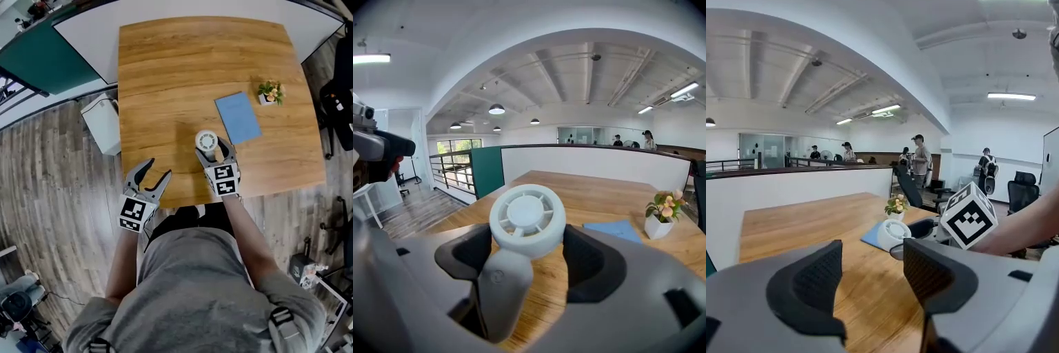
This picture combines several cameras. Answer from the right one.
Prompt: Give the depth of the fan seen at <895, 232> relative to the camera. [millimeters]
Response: Around 256 mm

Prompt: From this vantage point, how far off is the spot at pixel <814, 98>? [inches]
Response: Around 173.3 in

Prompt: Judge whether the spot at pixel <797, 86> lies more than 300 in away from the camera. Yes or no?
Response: No

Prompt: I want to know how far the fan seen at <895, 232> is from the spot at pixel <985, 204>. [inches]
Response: Around 6.9 in

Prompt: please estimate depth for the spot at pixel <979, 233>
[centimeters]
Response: Around 15.4 cm

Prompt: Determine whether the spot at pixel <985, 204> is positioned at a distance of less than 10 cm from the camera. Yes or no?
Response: No

